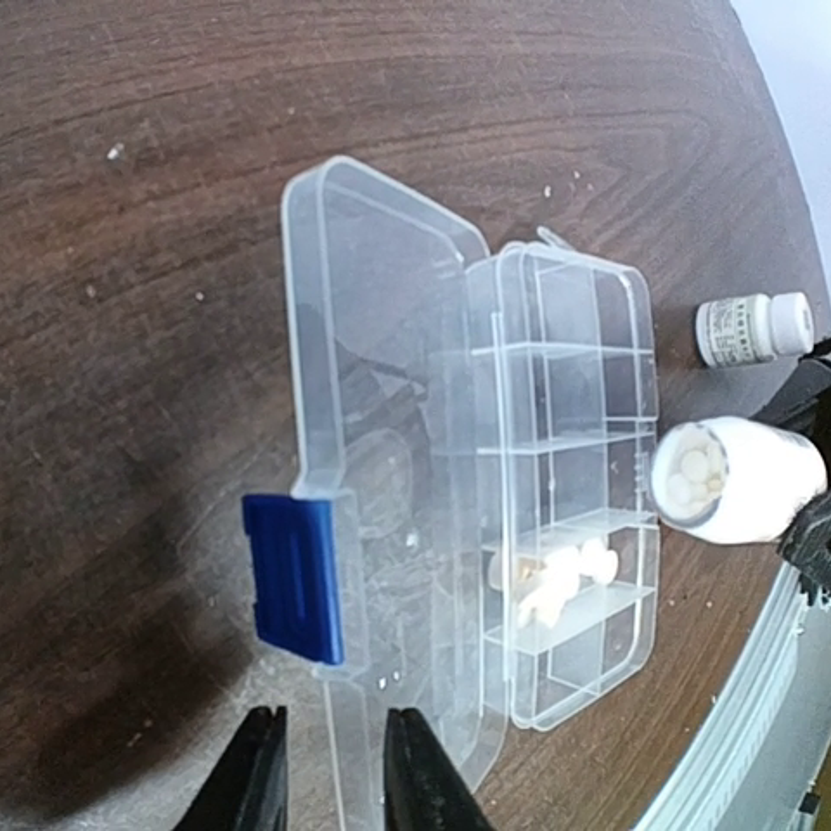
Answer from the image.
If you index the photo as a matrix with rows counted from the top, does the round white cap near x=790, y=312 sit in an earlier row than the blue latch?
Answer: yes
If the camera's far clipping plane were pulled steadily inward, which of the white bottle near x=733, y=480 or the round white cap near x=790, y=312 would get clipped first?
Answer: the round white cap
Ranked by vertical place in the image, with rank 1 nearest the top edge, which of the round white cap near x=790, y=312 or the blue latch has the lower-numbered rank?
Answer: the round white cap
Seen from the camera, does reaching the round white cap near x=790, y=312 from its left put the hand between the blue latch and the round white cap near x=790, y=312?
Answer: yes
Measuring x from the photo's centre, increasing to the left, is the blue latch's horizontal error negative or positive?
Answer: positive
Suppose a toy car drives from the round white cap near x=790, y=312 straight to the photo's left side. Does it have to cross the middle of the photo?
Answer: yes
